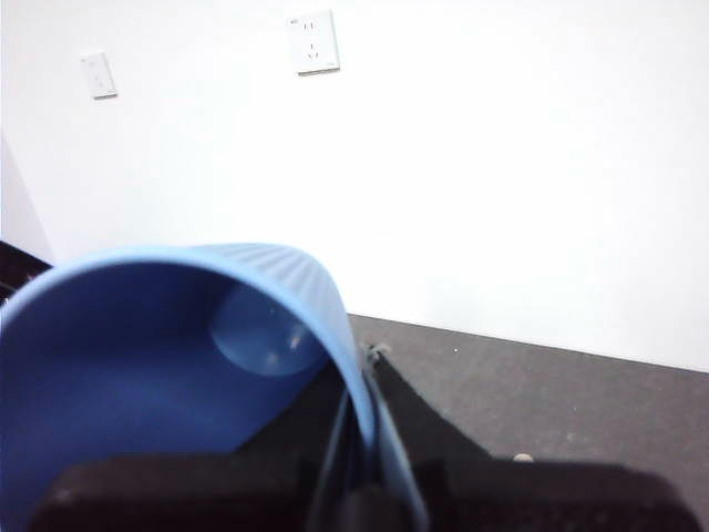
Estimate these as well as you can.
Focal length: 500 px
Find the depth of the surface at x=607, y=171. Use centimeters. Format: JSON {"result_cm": 66.8}
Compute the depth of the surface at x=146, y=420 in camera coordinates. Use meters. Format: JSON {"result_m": 0.152}
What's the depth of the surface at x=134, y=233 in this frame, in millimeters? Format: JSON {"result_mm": 1209}
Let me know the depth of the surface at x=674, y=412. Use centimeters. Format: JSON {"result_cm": 66.5}
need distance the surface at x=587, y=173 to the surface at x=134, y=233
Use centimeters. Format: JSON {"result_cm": 100.7}
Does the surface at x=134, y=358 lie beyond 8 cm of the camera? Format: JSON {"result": true}
